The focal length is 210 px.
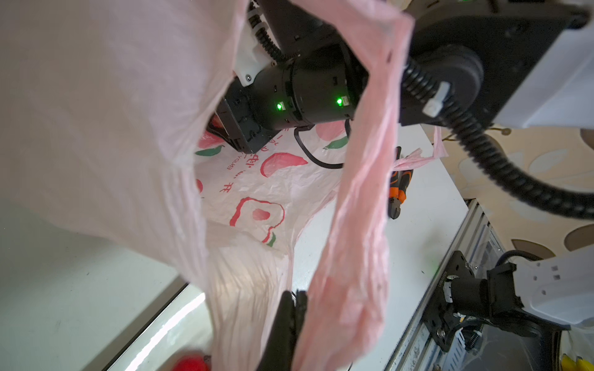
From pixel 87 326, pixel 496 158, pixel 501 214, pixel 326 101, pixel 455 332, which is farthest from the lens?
pixel 501 214

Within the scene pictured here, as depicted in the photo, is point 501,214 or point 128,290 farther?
point 501,214

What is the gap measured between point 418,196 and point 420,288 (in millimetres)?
182

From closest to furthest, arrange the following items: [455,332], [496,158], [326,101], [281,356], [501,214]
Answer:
[281,356], [496,158], [326,101], [455,332], [501,214]

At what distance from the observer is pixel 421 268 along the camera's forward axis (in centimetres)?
40.8

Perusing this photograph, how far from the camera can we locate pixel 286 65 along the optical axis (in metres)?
0.17

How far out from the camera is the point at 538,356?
0.51 meters

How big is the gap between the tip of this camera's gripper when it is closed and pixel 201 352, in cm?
18.6

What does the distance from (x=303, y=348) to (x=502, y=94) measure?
0.14 m

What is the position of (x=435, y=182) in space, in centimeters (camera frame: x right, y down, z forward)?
(34.7, -0.5, 51.8)

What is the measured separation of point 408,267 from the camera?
1.287 feet

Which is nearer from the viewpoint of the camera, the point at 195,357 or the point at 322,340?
the point at 322,340

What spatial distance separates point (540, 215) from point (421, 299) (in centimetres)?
41.5

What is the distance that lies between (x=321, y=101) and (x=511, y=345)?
0.69 m

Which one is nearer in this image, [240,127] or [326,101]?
[326,101]

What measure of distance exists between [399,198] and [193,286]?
37.3 cm

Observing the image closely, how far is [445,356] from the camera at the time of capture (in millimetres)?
370

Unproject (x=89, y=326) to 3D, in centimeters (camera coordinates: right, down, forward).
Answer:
(-18.5, 11.8, 18.4)

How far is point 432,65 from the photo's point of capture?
0.10 m

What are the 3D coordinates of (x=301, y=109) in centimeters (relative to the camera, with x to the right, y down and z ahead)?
(0.4, -5.8, 17.0)

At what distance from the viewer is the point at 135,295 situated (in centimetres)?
20.4

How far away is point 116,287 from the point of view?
0.20 metres

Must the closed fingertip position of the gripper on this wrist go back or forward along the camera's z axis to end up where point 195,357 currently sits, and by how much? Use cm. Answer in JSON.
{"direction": "forward", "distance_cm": 10.4}

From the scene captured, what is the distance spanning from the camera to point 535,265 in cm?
28.7

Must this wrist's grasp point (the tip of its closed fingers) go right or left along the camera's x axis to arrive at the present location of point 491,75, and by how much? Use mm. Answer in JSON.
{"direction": "right", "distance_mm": 97}

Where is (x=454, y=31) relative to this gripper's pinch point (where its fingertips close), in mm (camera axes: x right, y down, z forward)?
(74, -118, 2)

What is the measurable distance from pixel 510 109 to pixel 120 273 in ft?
1.06
